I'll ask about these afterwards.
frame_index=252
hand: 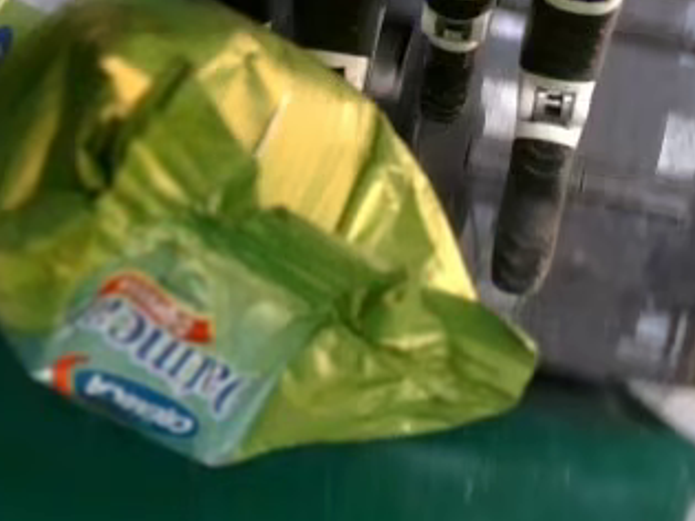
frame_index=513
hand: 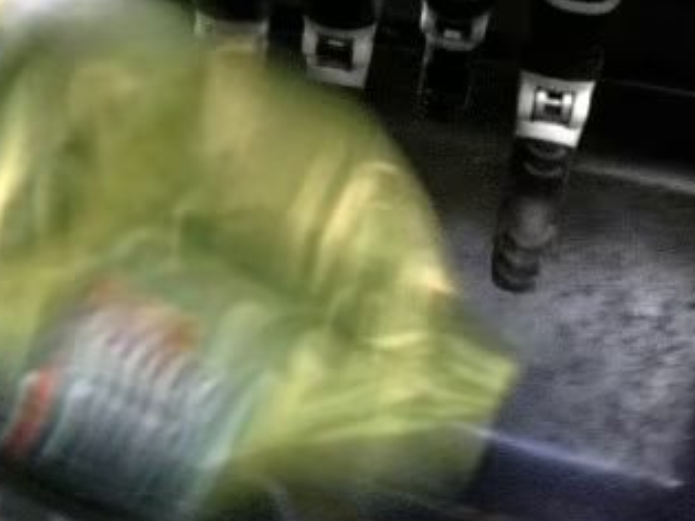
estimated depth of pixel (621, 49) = 0.30 meters
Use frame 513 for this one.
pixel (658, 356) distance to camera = 0.30 meters
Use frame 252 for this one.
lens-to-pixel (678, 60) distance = 0.20 meters
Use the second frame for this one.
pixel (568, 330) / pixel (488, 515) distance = 0.08 meters
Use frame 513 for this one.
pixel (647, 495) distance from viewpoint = 0.28 meters
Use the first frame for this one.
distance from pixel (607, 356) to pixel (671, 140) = 0.06 meters
